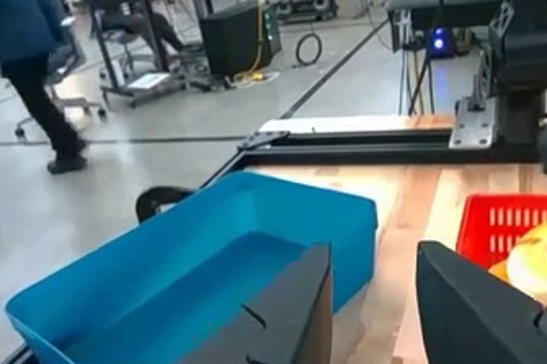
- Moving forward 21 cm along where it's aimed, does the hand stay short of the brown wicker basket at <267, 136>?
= Can't see any brown wicker basket.
